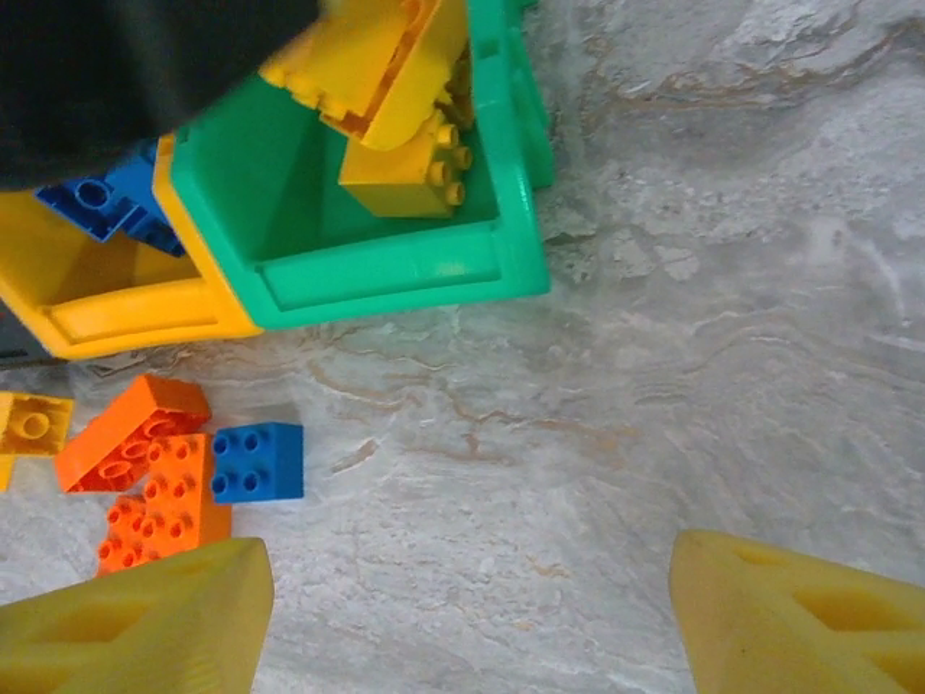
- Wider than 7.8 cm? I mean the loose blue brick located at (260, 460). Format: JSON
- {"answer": false}
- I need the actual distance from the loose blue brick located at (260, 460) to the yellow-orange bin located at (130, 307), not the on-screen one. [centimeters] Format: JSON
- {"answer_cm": 9.0}
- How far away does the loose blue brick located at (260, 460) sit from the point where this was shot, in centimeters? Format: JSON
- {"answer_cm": 23.0}
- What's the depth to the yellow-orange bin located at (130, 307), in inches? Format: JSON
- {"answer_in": 9.6}
